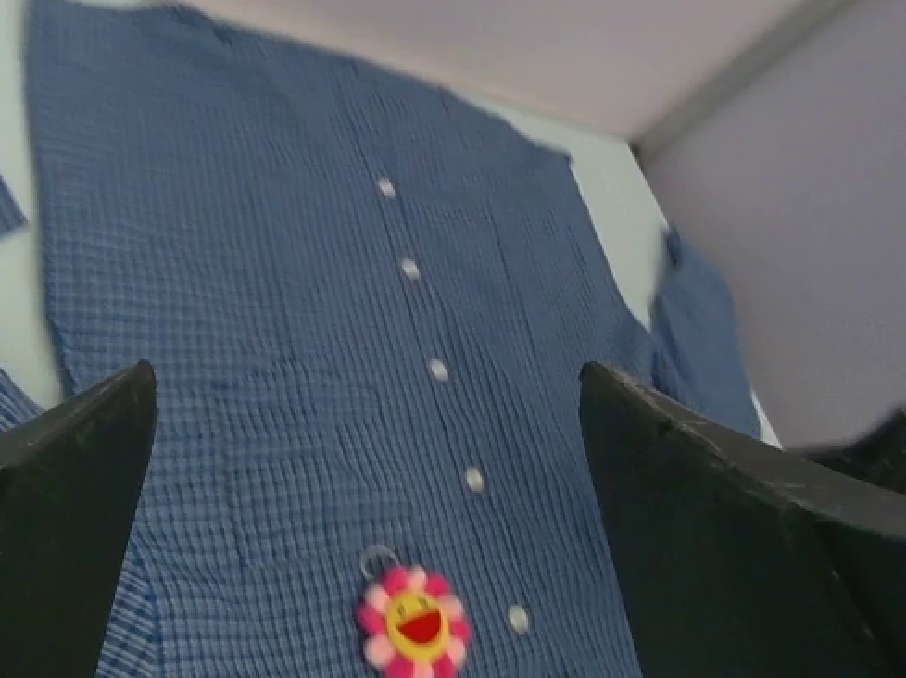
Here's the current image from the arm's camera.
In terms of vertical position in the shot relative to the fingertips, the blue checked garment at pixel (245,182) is further up.
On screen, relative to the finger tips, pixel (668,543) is lower.
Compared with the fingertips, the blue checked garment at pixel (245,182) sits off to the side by 93 mm to the left.
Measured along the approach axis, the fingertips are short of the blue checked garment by 327 mm.
